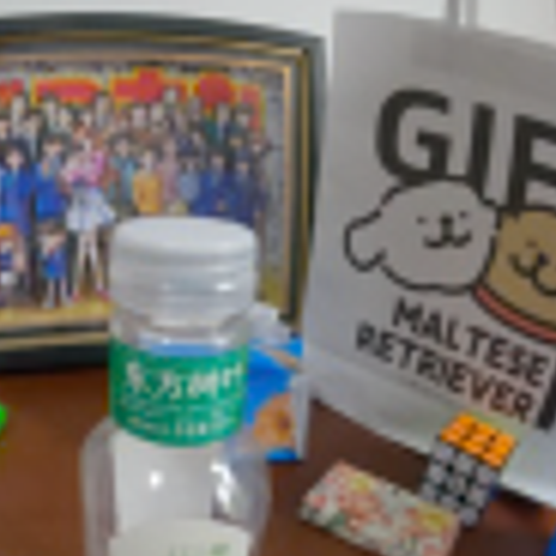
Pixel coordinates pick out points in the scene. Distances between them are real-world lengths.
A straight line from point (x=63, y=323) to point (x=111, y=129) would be 189 mm long.
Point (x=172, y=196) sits 494 mm from the camera.
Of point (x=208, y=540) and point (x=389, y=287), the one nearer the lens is point (x=208, y=540).
